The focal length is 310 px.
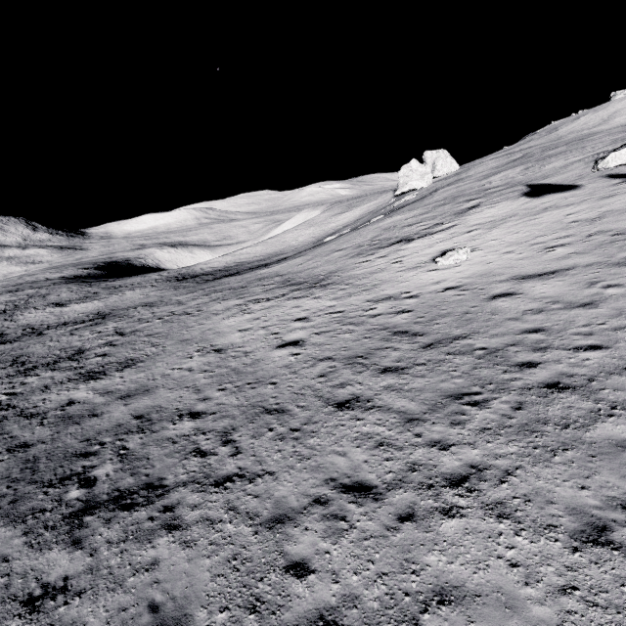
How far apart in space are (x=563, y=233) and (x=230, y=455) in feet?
64.7

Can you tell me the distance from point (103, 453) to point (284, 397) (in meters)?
6.54

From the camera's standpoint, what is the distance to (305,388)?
1158 centimetres

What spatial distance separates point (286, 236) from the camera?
7931 centimetres

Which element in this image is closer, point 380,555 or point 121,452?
point 380,555

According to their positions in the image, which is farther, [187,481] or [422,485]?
[187,481]

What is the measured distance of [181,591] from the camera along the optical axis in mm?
6062

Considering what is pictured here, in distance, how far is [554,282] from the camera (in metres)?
13.1

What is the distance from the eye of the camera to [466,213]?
88.9 feet

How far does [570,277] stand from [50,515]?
19847 mm

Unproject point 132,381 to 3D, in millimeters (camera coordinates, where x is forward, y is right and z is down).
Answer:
(16266, -9378, 3584)

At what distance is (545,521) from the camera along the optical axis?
5574 millimetres

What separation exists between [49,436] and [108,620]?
32.4 feet

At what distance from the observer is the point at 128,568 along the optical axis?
6.73 metres

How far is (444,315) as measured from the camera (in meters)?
13.6

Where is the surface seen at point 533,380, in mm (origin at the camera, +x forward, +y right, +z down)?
(8766, 6177, 1876)

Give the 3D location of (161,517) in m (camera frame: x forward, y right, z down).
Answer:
(7.79, -3.76, 5.10)

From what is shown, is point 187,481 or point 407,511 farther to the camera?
point 187,481

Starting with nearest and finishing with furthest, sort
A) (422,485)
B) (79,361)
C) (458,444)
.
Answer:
1. (422,485)
2. (458,444)
3. (79,361)

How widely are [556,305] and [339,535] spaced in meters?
11.1

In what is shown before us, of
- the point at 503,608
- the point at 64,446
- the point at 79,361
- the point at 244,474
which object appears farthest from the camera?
the point at 79,361

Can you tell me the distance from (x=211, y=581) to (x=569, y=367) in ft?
33.7

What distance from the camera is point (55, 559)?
7348 millimetres
